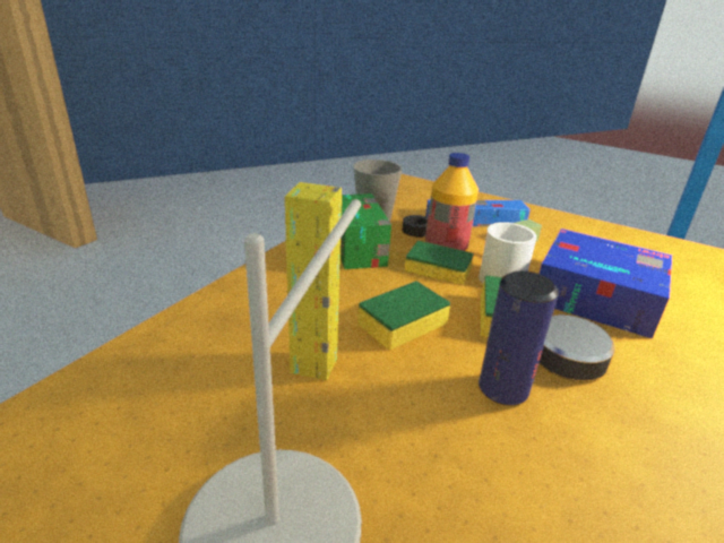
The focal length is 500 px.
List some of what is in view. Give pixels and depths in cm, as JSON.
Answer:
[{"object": "box", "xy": [609, 281], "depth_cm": 62.6}, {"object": "can", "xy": [576, 350], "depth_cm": 54.5}, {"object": "sponge", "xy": [439, 263], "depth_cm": 71.9}]

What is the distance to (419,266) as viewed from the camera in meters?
0.733

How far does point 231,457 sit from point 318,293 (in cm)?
16.6

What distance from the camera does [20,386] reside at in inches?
64.21

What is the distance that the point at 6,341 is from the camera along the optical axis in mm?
1823

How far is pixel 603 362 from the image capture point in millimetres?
540

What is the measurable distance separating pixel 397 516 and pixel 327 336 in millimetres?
178

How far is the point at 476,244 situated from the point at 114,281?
187.4cm

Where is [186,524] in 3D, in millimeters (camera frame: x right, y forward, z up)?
(-131, 374, -188)

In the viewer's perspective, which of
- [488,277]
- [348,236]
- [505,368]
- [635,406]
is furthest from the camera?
[348,236]

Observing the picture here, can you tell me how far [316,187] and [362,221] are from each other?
0.872 ft

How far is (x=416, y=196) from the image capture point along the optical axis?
40.01 inches

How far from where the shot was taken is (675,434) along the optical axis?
1.616 ft

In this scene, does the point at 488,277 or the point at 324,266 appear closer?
the point at 324,266

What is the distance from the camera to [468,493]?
42.4 centimetres

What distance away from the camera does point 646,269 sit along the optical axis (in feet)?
2.156

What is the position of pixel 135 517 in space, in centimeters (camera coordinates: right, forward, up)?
(-17.7, 39.2, -19.2)

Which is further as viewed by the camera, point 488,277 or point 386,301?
point 488,277
